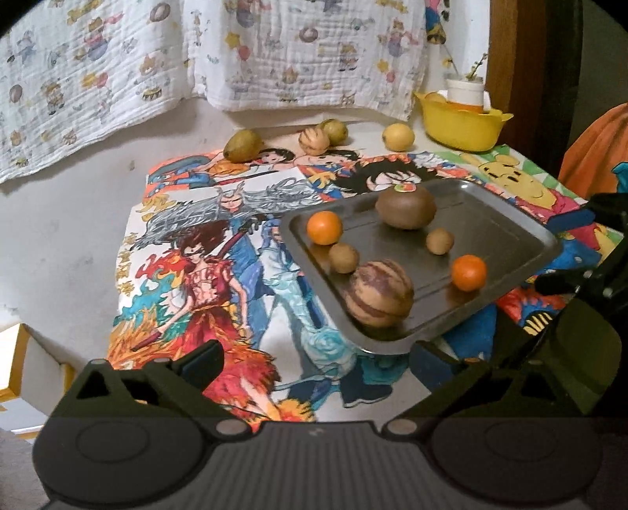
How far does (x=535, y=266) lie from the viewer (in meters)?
0.236

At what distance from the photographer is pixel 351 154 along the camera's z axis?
0.489m

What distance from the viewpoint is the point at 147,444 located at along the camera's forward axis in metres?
0.044

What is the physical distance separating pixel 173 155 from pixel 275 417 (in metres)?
0.501

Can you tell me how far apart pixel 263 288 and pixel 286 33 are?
0.446m

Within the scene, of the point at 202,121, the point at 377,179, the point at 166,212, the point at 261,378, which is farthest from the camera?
the point at 202,121

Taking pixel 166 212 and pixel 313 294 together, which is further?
pixel 166 212

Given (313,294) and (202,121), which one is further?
(202,121)

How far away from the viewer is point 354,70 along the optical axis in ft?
1.518

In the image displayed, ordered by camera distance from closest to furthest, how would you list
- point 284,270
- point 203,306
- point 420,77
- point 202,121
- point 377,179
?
point 203,306, point 284,270, point 377,179, point 202,121, point 420,77

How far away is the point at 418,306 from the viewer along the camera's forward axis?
0.229m

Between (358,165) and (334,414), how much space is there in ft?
1.263

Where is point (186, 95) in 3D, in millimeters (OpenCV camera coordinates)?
(-226, -306, 400)

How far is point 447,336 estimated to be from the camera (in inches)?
7.99

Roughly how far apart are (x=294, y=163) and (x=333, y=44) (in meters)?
0.253

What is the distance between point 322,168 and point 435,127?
0.287 m

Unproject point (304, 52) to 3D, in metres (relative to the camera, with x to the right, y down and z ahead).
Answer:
(-0.023, -0.392, 0.411)

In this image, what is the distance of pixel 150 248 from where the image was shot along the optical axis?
272mm

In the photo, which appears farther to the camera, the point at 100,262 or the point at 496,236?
the point at 100,262

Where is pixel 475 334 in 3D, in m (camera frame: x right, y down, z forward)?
(0.125, 0.049, 0.201)

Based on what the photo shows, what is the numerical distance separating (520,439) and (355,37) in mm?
611

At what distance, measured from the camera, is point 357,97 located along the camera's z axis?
0.502 meters

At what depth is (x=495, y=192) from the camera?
353 mm
